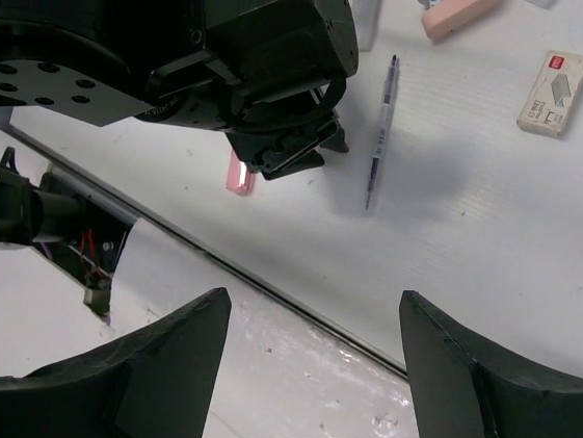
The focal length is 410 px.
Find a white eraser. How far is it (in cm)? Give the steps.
Pixel: (546, 109)
Opposite edges: (537, 132), (570, 55)
Apparent size = √((570 − 537)² + (132 − 55)²) = 84 px
Actual size ≈ 5.7 cm
Depth = focal length × actual size / apparent size = 410 × 5.7 / 84 = 27.8 cm
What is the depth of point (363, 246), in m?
0.370
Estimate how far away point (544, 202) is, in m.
0.306
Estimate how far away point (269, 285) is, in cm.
41.5
